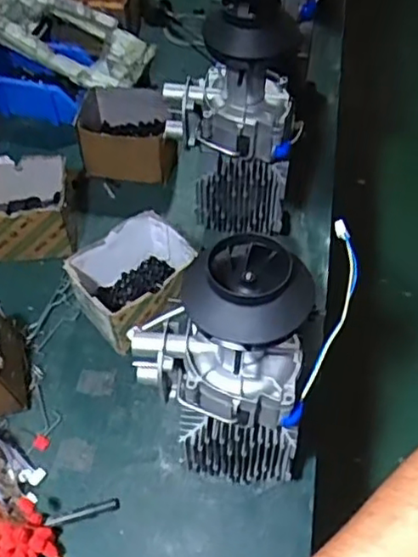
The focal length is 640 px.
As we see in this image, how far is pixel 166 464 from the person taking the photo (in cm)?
76.1

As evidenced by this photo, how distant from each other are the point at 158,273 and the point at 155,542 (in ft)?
1.19

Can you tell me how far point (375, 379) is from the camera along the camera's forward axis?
1.67 metres

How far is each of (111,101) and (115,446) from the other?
0.54m

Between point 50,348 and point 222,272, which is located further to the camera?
point 50,348

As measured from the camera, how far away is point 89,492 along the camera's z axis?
2.431 ft

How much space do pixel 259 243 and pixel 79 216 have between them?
0.49 meters

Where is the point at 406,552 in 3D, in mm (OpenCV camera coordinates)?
(120, 166, 375)

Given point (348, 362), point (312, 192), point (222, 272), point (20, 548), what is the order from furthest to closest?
point (348, 362)
point (312, 192)
point (20, 548)
point (222, 272)

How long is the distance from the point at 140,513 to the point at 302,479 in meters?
0.20

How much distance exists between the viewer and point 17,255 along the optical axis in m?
0.91

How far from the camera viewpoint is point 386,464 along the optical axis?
63.39 inches

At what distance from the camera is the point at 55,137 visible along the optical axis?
3.533ft

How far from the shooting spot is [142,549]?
70.2 cm

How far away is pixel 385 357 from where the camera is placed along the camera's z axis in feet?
5.53

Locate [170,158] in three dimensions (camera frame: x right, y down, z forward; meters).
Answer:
(-0.057, -0.178, 0.978)

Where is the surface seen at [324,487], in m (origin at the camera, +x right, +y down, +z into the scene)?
(0.292, 0.531, 1.583)

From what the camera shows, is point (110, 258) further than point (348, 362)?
No

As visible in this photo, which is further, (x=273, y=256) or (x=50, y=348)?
(x=50, y=348)

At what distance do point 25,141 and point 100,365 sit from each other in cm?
46.2

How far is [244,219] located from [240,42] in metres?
0.27

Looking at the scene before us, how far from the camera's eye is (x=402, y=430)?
5.387 feet

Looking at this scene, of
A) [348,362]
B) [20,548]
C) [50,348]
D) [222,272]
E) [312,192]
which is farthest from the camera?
[348,362]
